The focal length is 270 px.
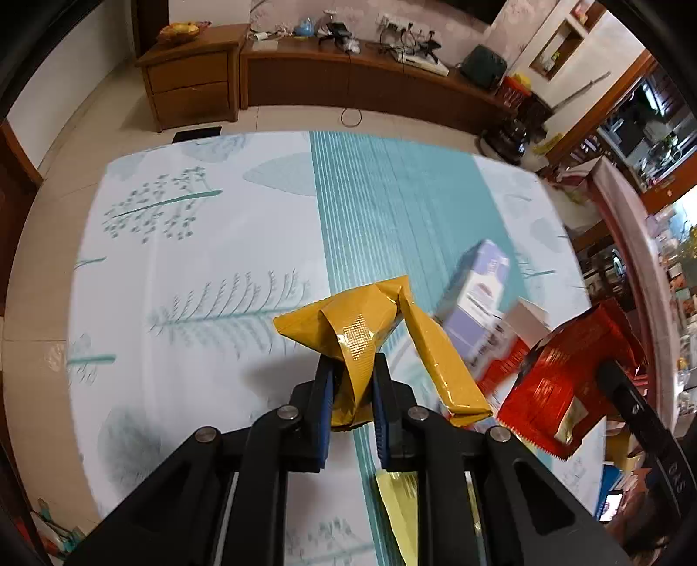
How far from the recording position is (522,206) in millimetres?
305

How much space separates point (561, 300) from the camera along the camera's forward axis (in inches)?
10.61

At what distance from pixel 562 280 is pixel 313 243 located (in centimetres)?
33.2

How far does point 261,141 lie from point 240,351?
0.204m

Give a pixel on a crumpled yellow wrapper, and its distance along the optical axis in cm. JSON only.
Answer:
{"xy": [348, 327], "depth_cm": 10.8}

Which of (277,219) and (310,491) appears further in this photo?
(277,219)

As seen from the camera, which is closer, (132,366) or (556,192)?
(132,366)

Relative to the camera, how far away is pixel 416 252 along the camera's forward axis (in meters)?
0.230

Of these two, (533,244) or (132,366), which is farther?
(533,244)

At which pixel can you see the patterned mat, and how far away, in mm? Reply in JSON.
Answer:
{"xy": [196, 243], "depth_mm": 186}

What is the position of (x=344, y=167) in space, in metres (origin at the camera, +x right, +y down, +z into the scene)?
(-0.002, -0.125, 0.243)

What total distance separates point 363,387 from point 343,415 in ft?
0.055

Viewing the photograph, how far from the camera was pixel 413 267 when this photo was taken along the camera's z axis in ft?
0.734

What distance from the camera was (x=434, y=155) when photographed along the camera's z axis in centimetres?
28.5

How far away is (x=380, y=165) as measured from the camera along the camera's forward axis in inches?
10.02

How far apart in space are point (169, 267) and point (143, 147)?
4.464 ft

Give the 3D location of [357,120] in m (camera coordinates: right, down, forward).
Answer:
(0.055, -0.941, 1.231)

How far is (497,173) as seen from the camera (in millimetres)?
312

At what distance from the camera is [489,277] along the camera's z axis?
0.648ft
